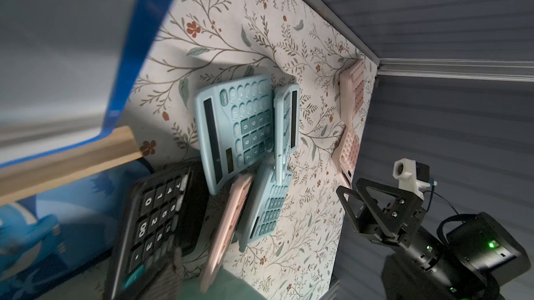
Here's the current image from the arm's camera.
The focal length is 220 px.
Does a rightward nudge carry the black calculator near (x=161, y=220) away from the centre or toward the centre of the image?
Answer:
toward the centre
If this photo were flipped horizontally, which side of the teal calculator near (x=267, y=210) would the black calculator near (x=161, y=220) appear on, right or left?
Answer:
right
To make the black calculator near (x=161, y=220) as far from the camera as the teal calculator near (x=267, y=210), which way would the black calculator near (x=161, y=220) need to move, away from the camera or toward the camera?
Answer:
away from the camera
